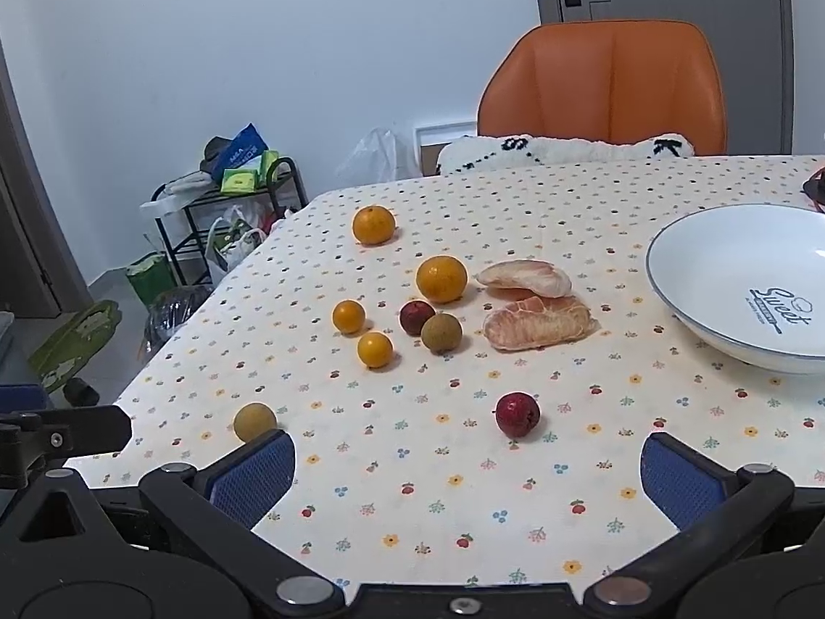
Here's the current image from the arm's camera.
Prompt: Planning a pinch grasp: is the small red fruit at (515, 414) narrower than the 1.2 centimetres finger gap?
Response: no

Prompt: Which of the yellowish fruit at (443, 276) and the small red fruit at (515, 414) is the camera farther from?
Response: the yellowish fruit

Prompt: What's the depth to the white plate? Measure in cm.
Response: 35.2 centimetres

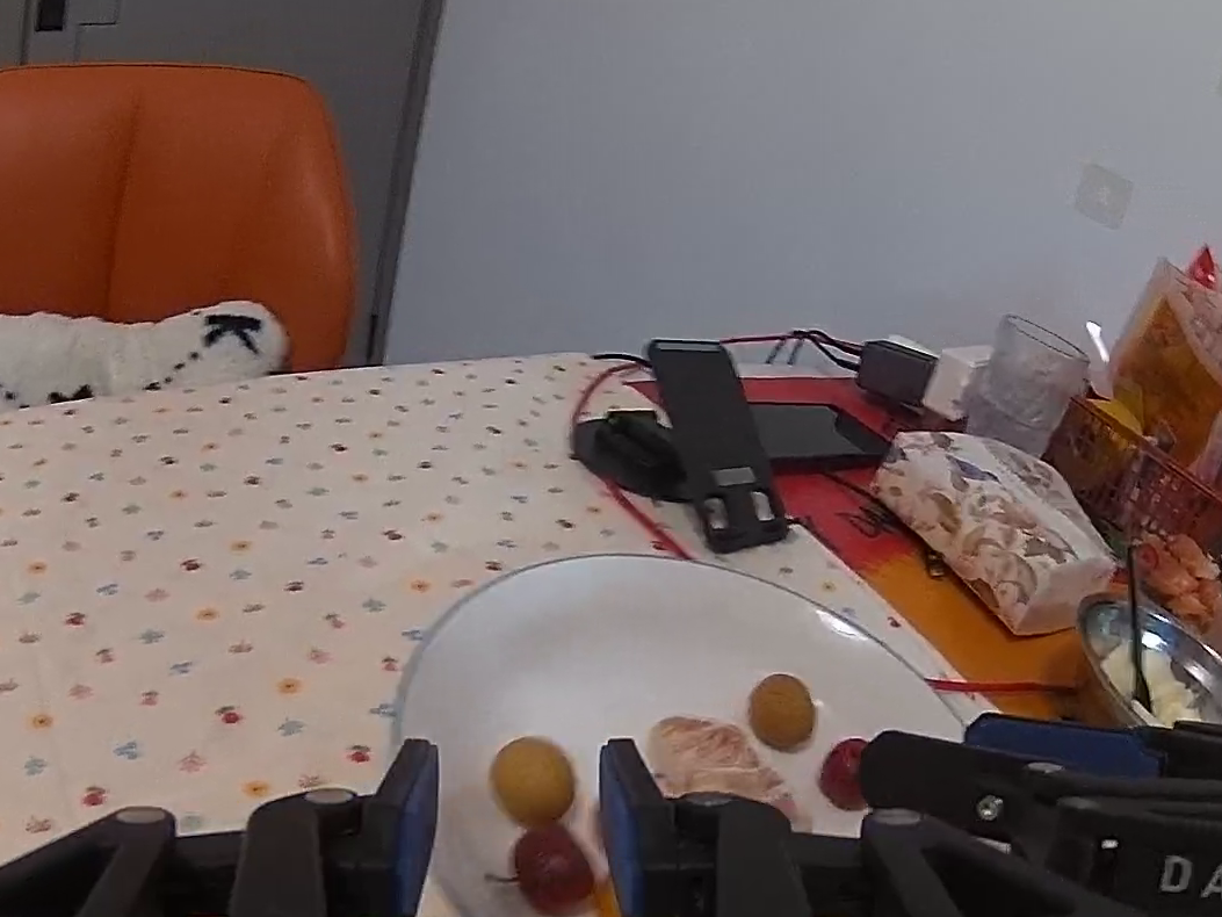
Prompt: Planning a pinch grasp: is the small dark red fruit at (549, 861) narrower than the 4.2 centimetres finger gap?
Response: yes

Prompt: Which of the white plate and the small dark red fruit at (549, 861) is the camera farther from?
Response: the white plate

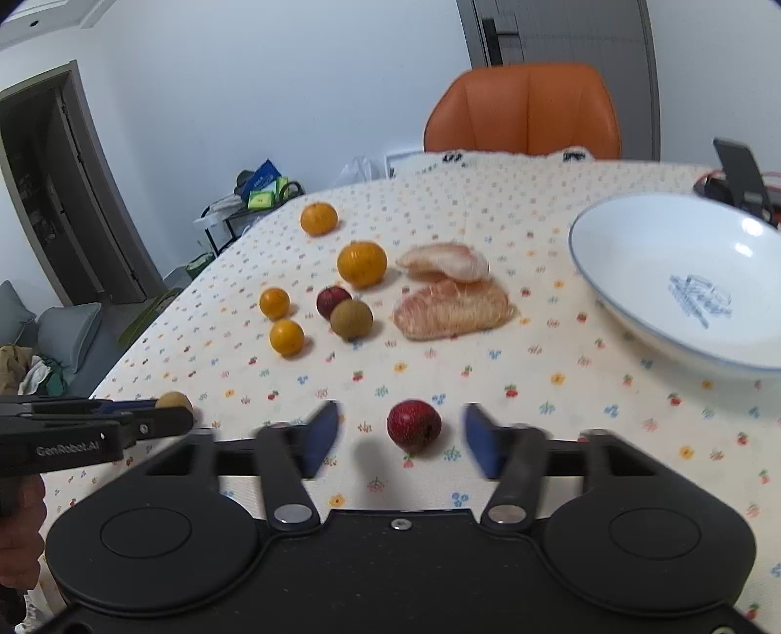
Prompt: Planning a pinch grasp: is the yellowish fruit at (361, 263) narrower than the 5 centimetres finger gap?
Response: yes

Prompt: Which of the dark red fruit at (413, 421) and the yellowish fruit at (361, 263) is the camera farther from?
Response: the yellowish fruit

